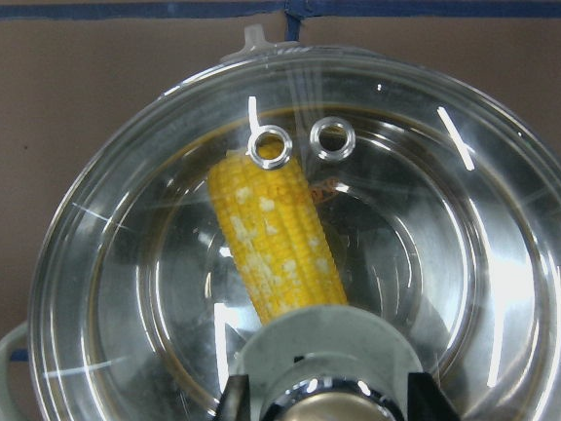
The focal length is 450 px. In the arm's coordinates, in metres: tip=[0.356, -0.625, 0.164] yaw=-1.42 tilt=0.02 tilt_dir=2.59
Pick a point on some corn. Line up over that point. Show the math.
Corn: pixel (267, 214)
Spot straight below the gripper: (327, 397)
Offset right in the picture ≈ -0.024 m
Offset up in the picture ≈ 0.059 m
Picture right, in the arm's axes = (cos(yaw), sin(yaw)) = (cos(-1.42), sin(-1.42)) = (0.150, -0.989)
Picture up, in the arm's axes = (-sin(yaw), cos(yaw)) = (0.989, 0.150)
Move = offset right · picture right + offset up · picture up = -0.024 · (0.150, -0.989) + 0.059 · (0.989, 0.150) = (0.055, 0.033) m
New position = tip + move = (0.356, -0.625) + (0.055, 0.033) = (0.411, -0.592) m
Distance to move = √(0.055² + 0.033²) = 0.064 m
Lined up already (within 0.02 m)? 0.064 ≥ 0.02, so no
